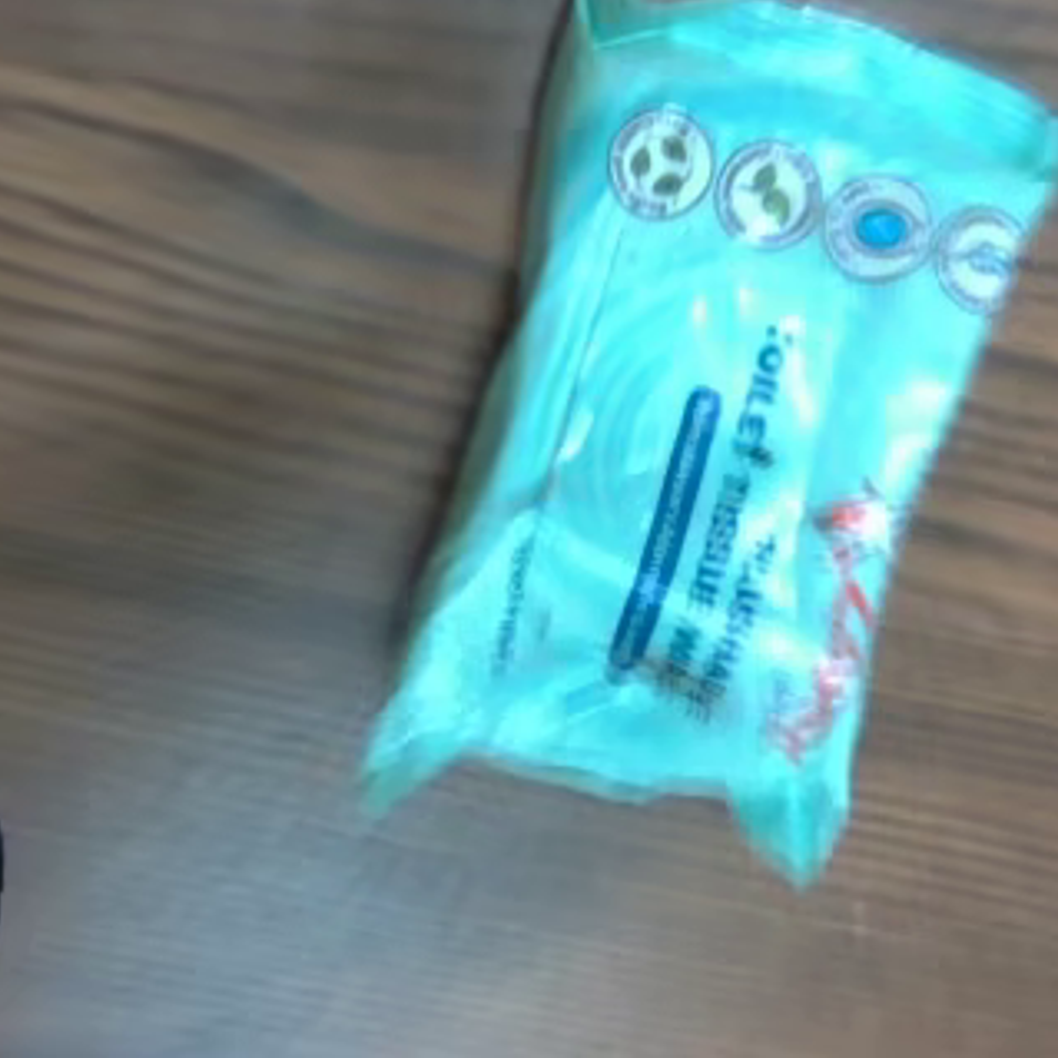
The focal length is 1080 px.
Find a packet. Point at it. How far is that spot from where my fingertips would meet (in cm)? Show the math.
Where the fingertips would meet: pixel (508, 845), depth ≈ 9.5 cm
Packet: pixel (797, 180), depth ≈ 14.7 cm
Ahead = object depth − fingertip depth = 14.7 − 9.5 = 5.2 cm
Right of the fingertips ≈ 3.9 cm
Down from the fingertips ≈ -7.3 cm
Total distance = √(ahead² + right² + down²) = √(5.2² + 3.9² + (-7.3)²) = 9.8 cm
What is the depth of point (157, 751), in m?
0.187
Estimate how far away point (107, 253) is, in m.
0.166
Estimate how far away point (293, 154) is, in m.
0.163
